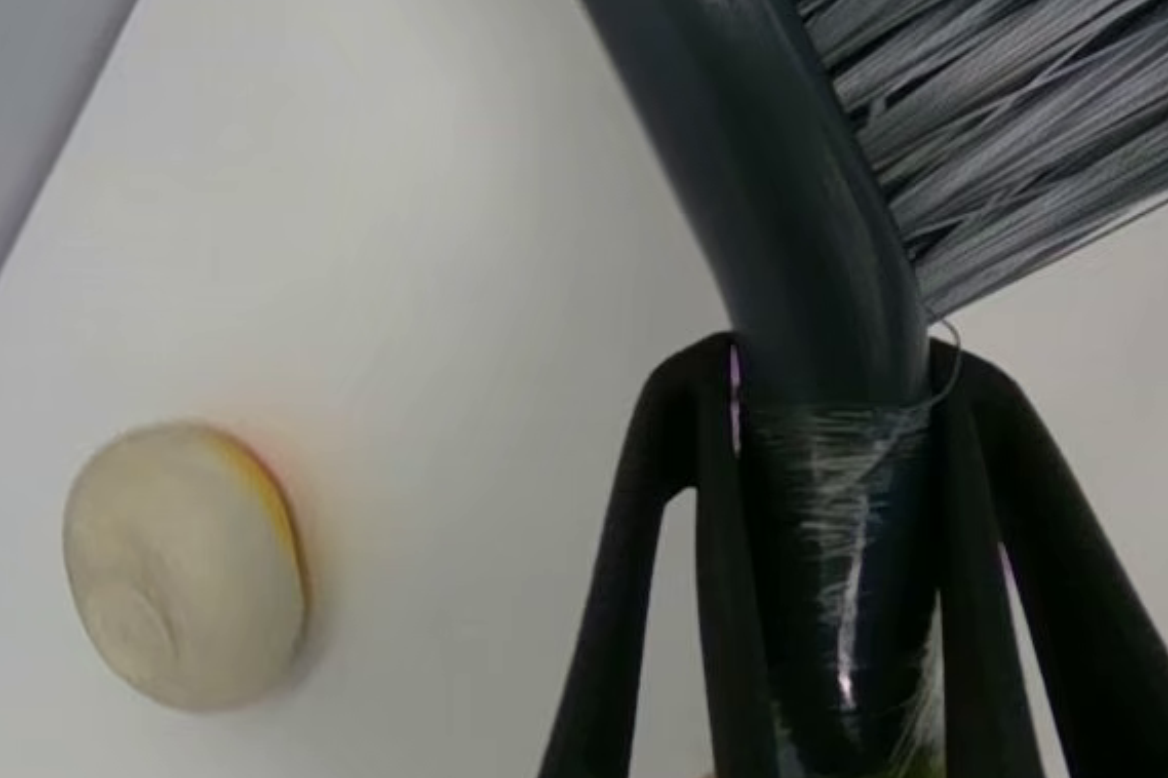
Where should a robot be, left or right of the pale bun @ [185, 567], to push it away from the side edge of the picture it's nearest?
Left.
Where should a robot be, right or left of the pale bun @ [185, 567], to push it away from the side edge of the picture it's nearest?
Left.
